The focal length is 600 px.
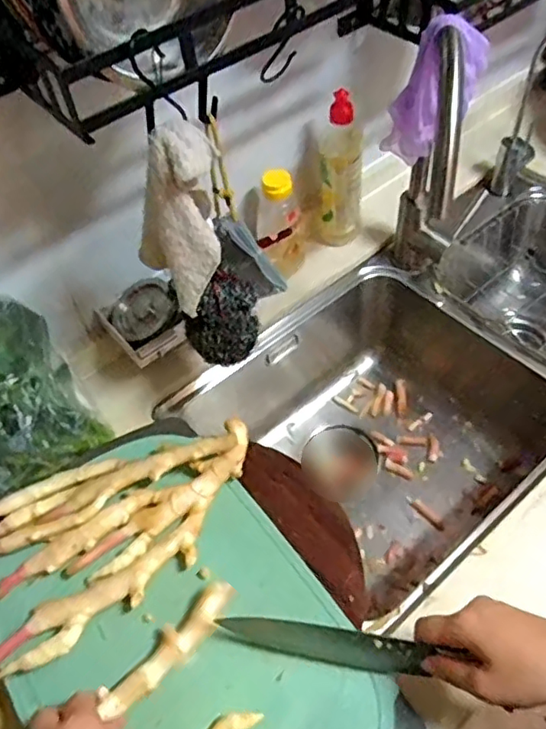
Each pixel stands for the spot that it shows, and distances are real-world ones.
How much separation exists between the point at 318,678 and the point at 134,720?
155mm

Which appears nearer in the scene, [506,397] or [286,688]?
[286,688]

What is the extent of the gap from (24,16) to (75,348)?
410 mm

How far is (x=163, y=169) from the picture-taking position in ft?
1.62

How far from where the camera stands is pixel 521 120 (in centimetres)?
91.3

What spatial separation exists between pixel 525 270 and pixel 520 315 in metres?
0.07

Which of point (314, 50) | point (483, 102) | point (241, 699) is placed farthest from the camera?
point (483, 102)

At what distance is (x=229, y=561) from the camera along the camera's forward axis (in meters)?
0.58

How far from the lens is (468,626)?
0.44m

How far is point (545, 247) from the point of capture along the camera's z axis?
3.226ft

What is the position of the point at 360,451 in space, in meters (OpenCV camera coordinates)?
(0.138, 0.138, 0.946)

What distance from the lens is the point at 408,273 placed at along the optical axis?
0.92 meters

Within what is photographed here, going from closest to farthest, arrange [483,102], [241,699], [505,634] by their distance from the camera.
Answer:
1. [505,634]
2. [241,699]
3. [483,102]

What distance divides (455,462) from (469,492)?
0.158 ft

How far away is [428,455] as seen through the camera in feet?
2.96

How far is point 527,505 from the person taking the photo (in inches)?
24.88

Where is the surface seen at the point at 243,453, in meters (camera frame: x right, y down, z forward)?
(-0.031, 0.092, 0.618)

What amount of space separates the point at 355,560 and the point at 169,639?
0.615 feet

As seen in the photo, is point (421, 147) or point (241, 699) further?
point (421, 147)

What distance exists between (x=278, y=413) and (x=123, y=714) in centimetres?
56.0

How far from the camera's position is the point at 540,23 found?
1.12 meters

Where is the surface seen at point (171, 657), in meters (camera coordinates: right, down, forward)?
(-0.086, 0.249, 0.505)
